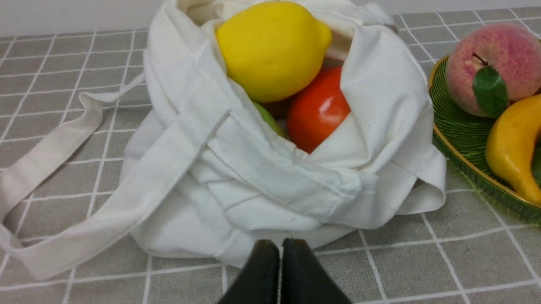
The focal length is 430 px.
Okay, the point at [447, 184] versus the point at [45, 7]: which one's closer to the camera?

The point at [447, 184].

For this image, determine the depth of the point at [489, 44]. Roughly is fine.

About 35 cm.

For this image, determine the depth of the point at [467, 213]. Roughly is fine.

About 29 cm.

What is the distance between the camera and the point at [515, 45]? Roughly is fine.

About 34 cm.

how far apart the point at [371, 60] and the point at [447, 184]
Roughly is fine.

About 12 cm.

The point at [371, 60] — depth? Roughly is fine.

About 26 cm.

what's the real distance the point at [515, 45] to the point at [45, 7]
Roughly is fine.

About 47 cm.

